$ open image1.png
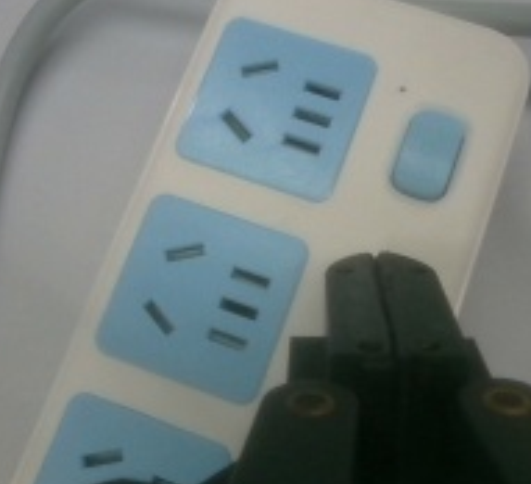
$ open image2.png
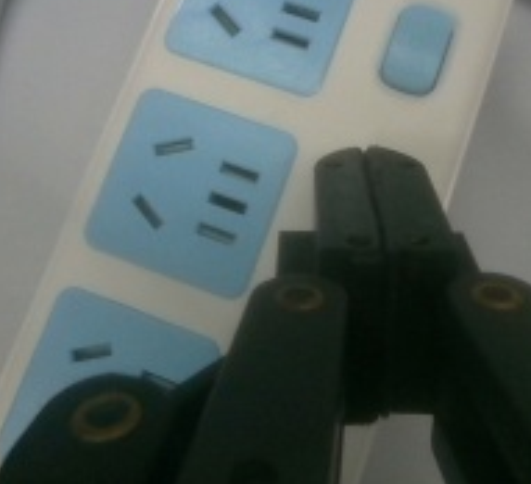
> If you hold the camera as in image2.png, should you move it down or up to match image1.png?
up
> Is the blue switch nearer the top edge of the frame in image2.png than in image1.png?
yes
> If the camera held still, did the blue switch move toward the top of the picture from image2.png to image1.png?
no
